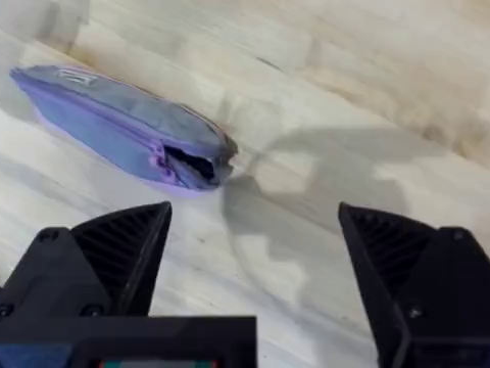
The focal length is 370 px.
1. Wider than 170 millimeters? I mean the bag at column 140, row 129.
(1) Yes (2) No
(2) No
